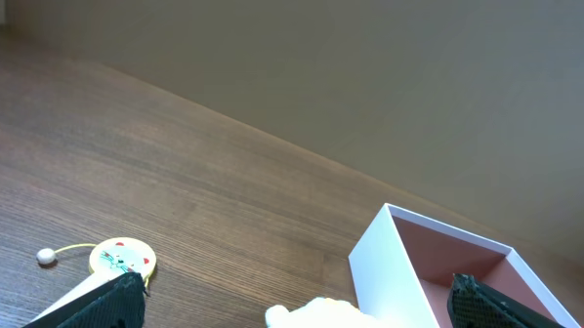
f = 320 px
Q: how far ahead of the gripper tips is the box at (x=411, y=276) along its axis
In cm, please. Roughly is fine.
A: 13
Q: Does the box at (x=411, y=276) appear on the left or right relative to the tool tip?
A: right
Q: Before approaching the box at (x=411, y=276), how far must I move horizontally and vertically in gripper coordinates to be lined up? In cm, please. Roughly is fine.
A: 9 to the right, then 12 down
